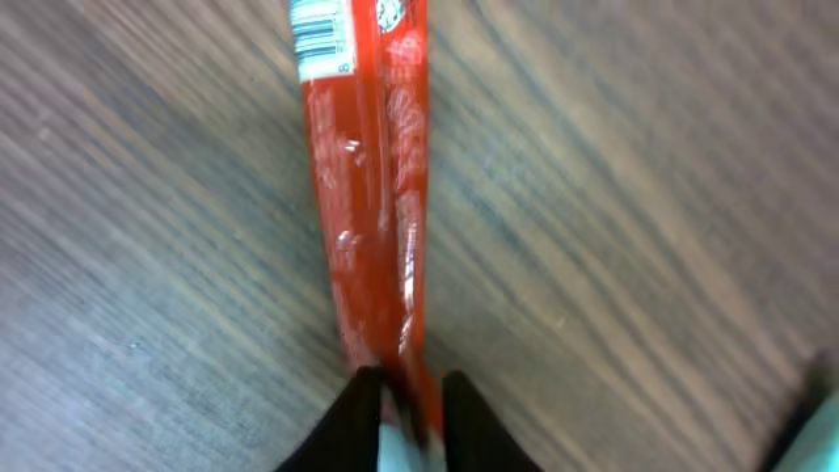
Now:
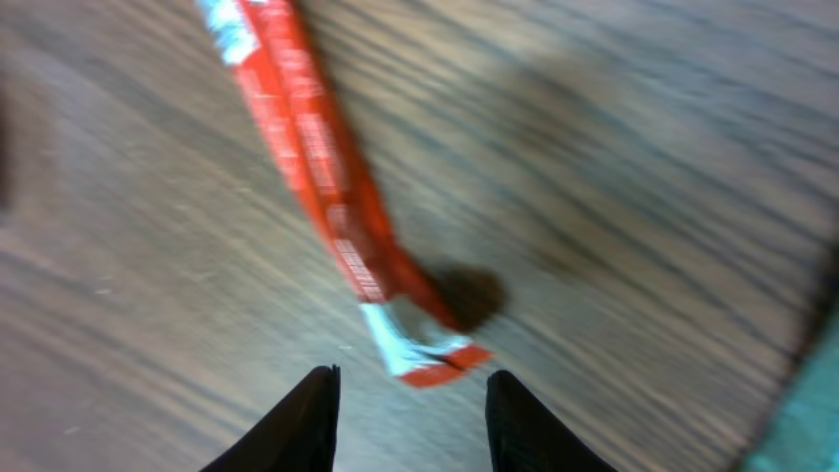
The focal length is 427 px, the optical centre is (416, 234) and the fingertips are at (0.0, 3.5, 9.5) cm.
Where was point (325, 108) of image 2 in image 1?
[423, 184]
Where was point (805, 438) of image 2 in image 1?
out of view
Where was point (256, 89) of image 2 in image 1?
[324, 118]
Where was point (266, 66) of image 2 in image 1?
[356, 101]
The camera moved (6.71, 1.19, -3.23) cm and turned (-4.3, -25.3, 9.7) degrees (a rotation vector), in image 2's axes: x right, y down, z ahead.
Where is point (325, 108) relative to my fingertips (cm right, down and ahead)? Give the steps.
Same point in image 1: (423, 184)
Lens distortion: small
With the camera's turn undone = (423, 184) rotated by (4.3, 25.3, -9.7) degrees = (614, 125)
Shift in x = 614 − 325 = 289 px
Pixels from centre = 614 − 416 = 198 px
Depth = (focal length × move right − pixels from centre × move ahead) ÷ shift = (427 × 6.71 − 198 × (-3.23)) ÷ 289 = (2865.17 − (-639.54)) ÷ 289 = 3504.71 ÷ 289 = 12.1 cm
Right of the camera = (x − centre x) × depth ÷ focal length = (325 − 416) × 12.1 ÷ 427 = -2.6 cm
Down from the camera = (y − centre y) × depth ÷ focal length = (108 − 234) × 12.1 ÷ 427 = -3.6 cm
Offset = (right, down, depth) − fingertips = (-2.6, -3.6, 12.1) − (0.0, 3.5, 9.5) = (-2.6, -7.1, 2.6) cm
Between the fingers? no
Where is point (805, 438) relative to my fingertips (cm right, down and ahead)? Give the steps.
Same point in image 1: out of view, so can't triangulate
Depth by eye ≈ 10.4 cm
Right of the camera = (x − centre x) × depth ÷ focal length = (805 − 416) × 10.4 ÷ 427 = 9.5 cm
Down from the camera = (y − centre y) × depth ÷ focal length = (438 − 234) × 10.4 ÷ 427 = 5.0 cm
Offset = (right, down, depth) − fingertips = (9.5, 5.0, 10.4) − (0.0, 3.5, 9.5) = (9.5, 1.5, 0.9) cm
Between the fingers? no
